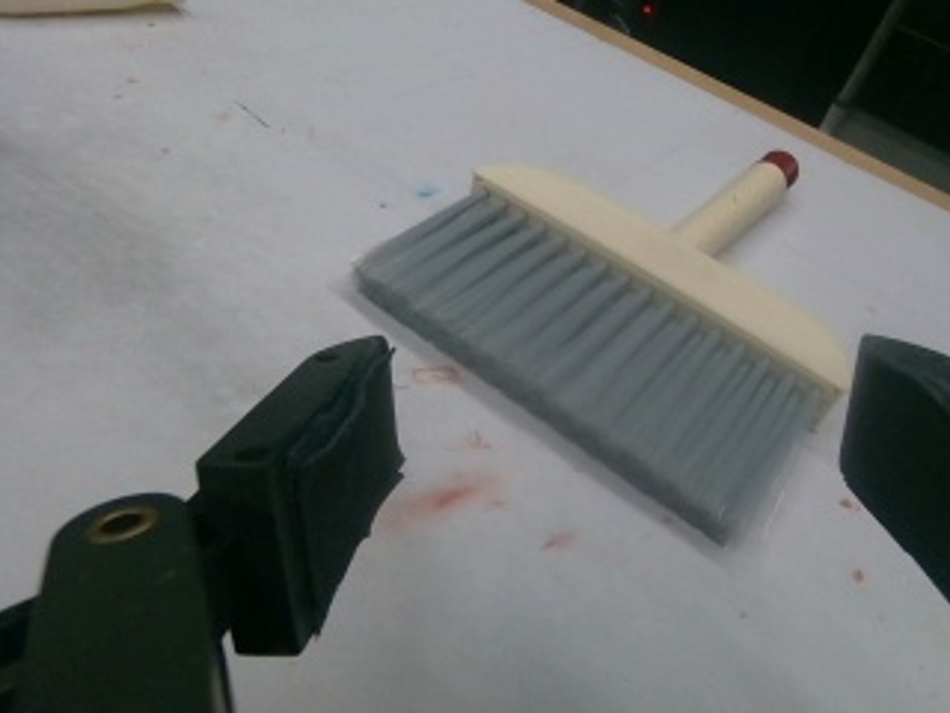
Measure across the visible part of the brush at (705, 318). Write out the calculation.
Actual span ≈ 15.4 cm
Opposite edges: (491, 167), (828, 404)
Span in pixels = √((828 − 491)² + (404 − 167)²) = 412 px
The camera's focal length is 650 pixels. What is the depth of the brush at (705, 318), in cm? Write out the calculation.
Depth = focal length × actual span ÷ span in pixels = 650 × 15.4 ÷ 412 = 24.3 cm
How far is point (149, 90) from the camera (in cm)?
27.5
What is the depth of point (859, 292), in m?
0.308
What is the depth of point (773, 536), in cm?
19.0
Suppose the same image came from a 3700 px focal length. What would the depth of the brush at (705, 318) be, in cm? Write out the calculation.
Depth = focal length × actual span ÷ span in pixels = 3700 × 15.4 ÷ 412 = 138.3 cm
